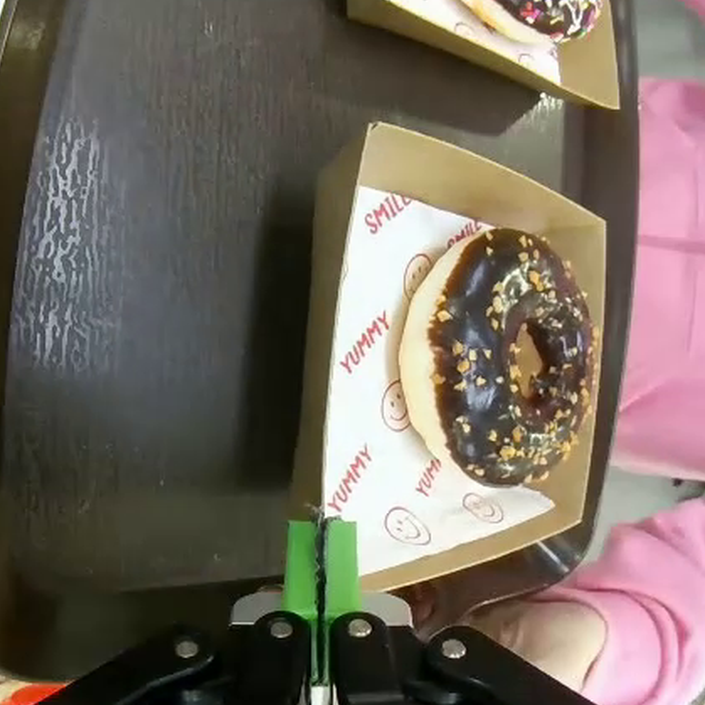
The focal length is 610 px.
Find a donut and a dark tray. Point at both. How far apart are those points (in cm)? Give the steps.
Donut: pixel (500, 298), depth ≈ 18.2 cm
Dark tray: pixel (164, 116), depth ≈ 17.1 cm
Difference across the image ≈ 11.8 cm
Depth difference = 18.2 - 17.1 = 1.1 cm
Total distance = √(difference across the image² + depth difference²) = √(11.8² + 1.1²) = 11.9 cm
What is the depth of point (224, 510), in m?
0.21
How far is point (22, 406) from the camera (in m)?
0.17
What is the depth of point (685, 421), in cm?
45.1
